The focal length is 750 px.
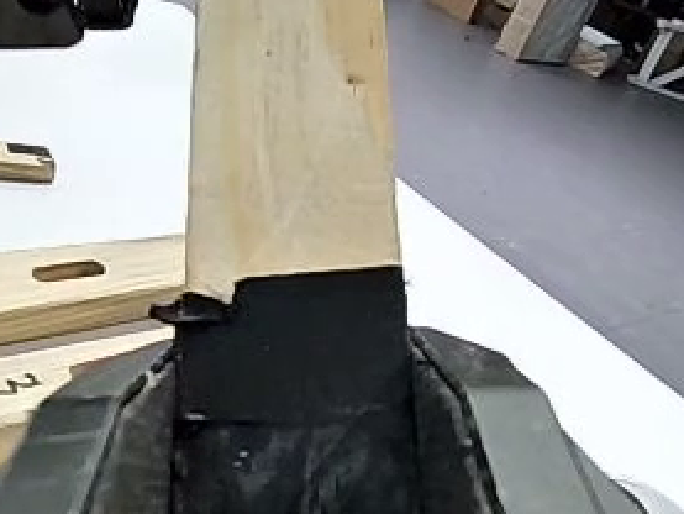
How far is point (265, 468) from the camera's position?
0.090m

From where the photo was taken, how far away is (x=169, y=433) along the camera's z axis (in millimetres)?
89

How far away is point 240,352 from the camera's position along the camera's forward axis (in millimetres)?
97

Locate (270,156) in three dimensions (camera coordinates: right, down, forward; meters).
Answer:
(-0.011, -0.015, 0.112)

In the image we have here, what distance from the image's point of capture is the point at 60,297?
29.2 centimetres

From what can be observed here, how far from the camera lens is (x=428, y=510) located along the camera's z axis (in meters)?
0.086

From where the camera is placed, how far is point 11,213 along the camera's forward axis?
380 mm

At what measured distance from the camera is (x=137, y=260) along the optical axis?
335 mm

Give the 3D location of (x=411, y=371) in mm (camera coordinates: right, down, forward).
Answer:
(9, 15, 95)

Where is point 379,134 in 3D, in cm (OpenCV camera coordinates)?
(0.5, -1.8, 11.3)

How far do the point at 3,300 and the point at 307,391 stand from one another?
0.220 m

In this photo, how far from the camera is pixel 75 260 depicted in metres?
0.316

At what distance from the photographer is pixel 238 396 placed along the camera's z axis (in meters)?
0.094
